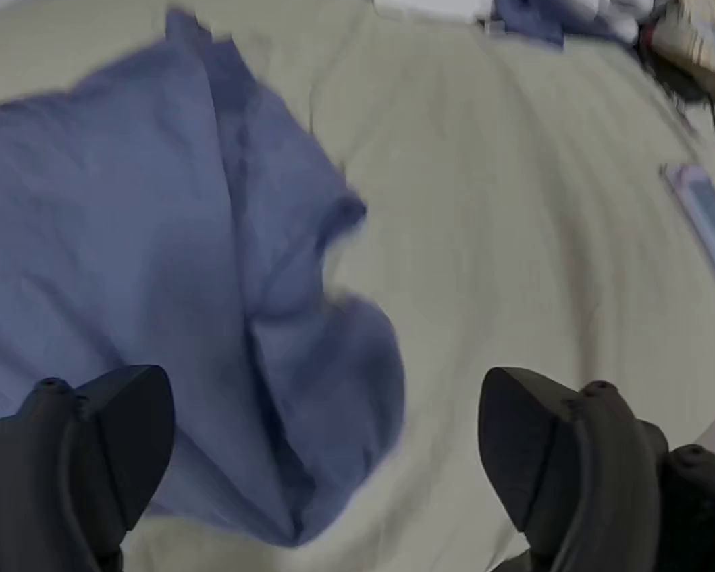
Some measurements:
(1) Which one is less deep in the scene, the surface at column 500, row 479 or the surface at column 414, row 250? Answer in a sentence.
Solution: Looking at the surface at column 500, row 479 and the surface at column 414, row 250, the camera sits closer to the surface at column 500, row 479.
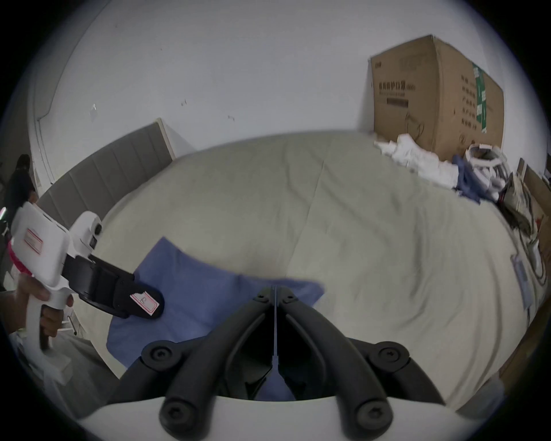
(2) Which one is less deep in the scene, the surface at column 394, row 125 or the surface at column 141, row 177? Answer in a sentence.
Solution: Looking at the surface at column 394, row 125 and the surface at column 141, row 177, the camera sits closer to the surface at column 394, row 125.
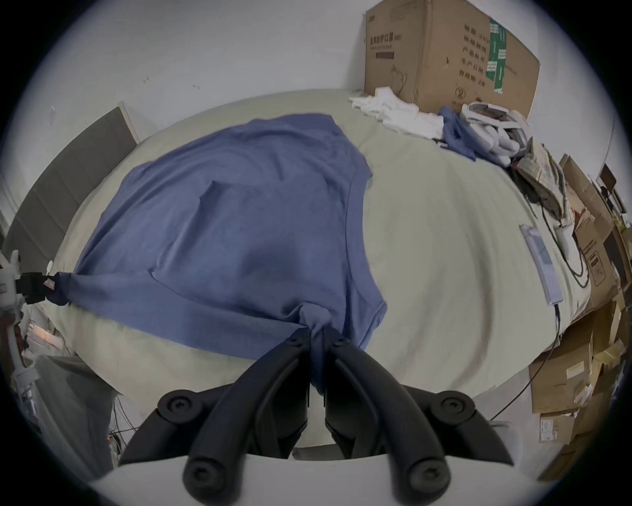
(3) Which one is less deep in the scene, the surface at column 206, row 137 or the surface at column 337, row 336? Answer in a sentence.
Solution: Looking at the surface at column 206, row 137 and the surface at column 337, row 336, the camera sits closer to the surface at column 337, row 336.
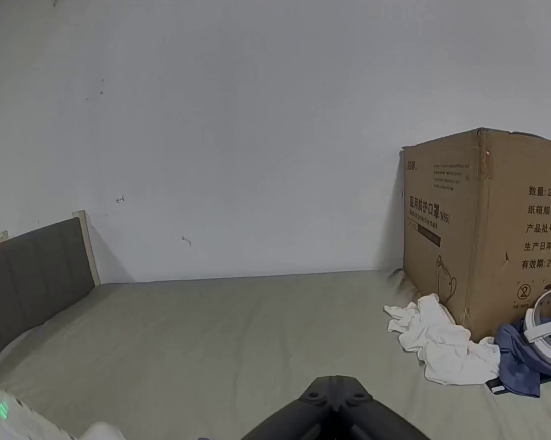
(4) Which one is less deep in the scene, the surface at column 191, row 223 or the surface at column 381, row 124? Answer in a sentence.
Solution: Looking at the surface at column 191, row 223 and the surface at column 381, row 124, the camera sits closer to the surface at column 381, row 124.
